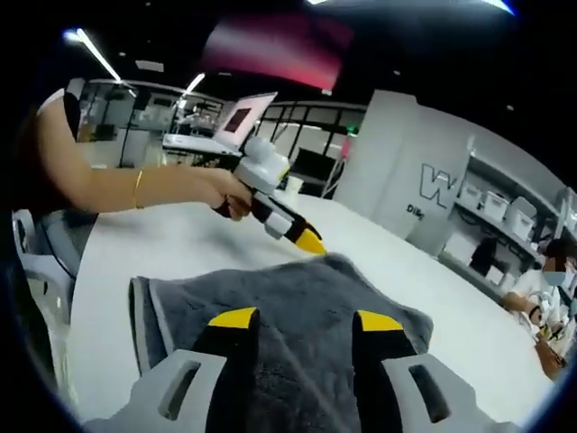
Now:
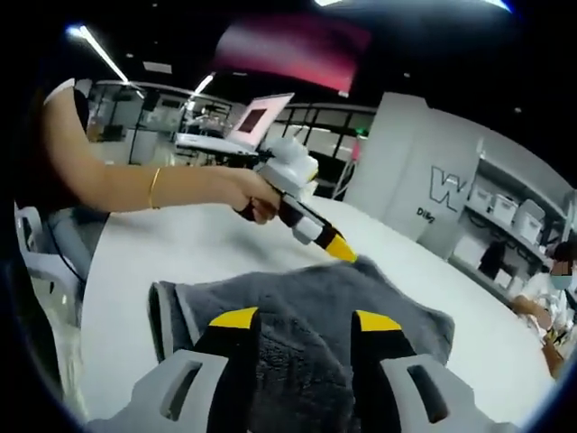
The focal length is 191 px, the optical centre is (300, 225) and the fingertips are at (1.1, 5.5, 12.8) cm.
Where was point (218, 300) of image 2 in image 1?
[189, 294]
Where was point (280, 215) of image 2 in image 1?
[253, 211]
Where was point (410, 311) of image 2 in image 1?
[386, 309]
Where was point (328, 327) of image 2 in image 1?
[294, 323]
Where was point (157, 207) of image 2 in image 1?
[141, 206]
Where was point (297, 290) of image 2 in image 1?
[263, 285]
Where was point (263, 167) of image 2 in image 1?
[238, 166]
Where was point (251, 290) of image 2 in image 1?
[219, 285]
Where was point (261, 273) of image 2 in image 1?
[234, 270]
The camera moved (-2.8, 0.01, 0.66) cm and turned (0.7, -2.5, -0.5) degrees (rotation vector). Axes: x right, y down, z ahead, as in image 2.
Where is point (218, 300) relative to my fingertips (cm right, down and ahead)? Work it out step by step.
Match in image 1: (189, 294)
Lens distortion: too large to triangulate
Depth by eye ≈ 15.5 cm
Right of the camera ≈ -7.5 cm
Down from the camera ≈ 6.9 cm
Offset = (right, down, depth) − fingertips = (-7.5, 6.9, 15.5) − (1.1, 5.5, 12.8) = (-8.6, 1.4, 2.7) cm
Between the fingers? no
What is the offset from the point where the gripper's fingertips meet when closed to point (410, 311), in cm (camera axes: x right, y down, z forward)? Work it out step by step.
Match in image 1: (386, 309)
Lens distortion: too large to triangulate
Depth by eye ≈ 23.4 cm
Right of the camera ≈ 16.8 cm
Down from the camera ≈ 13.1 cm
Offset = (right, down, depth) − fingertips = (16.8, 13.1, 23.4) − (1.1, 5.5, 12.8) = (15.7, 7.6, 10.6) cm
Between the fingers? no
